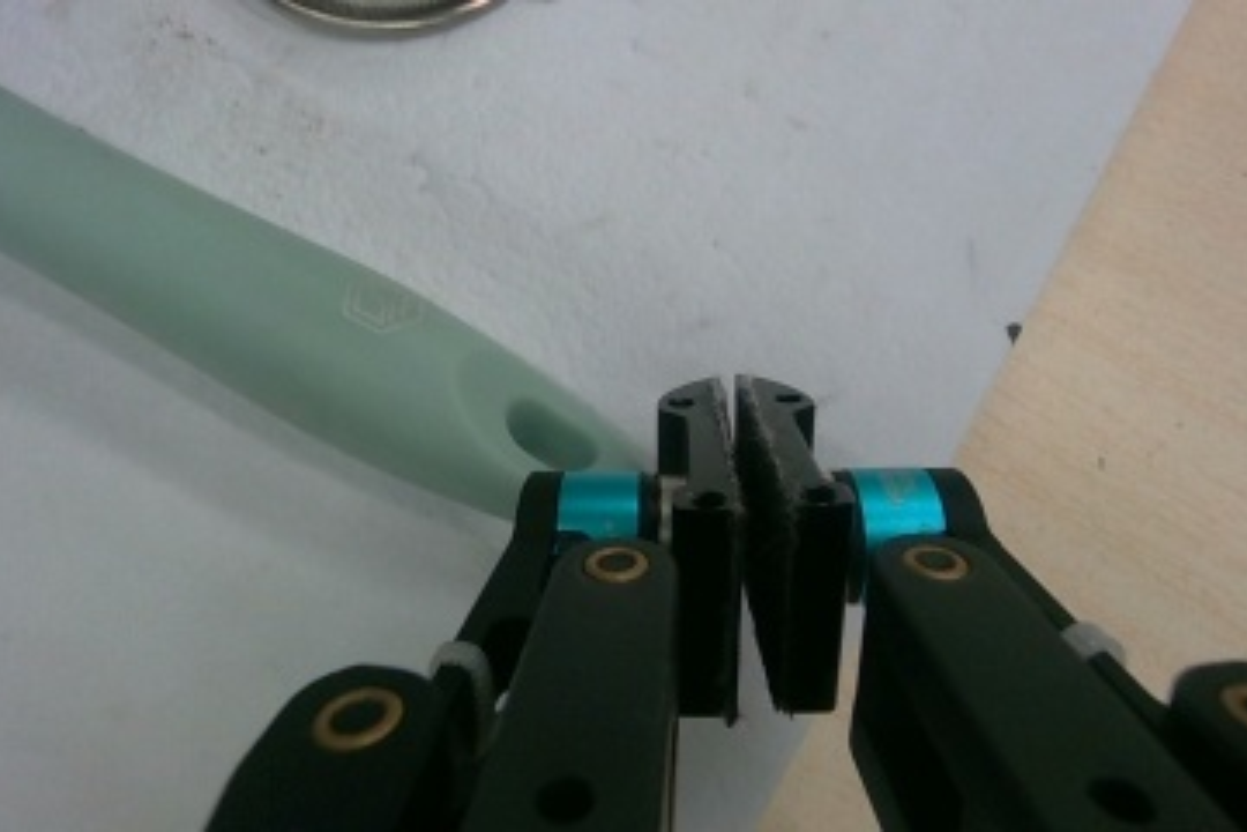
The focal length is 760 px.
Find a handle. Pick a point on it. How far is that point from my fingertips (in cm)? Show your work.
Where the fingertips would meet: pixel (711, 458), depth ≈ 11.2 cm
Handle: pixel (261, 327), depth ≈ 11.1 cm
Ahead = object depth - fingertip depth = 11.1 - 11.2 = -0.1 cm
Right of the fingertips ≈ -6.7 cm
Down from the fingertips ≈ -1.9 cm
Total distance = √(ahead² + right² + down²) = √((-0.1)² + (-6.7)² + (-1.9)²) = 7.0 cm
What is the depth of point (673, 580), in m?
0.067
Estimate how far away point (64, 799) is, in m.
0.101
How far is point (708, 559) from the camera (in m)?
0.074
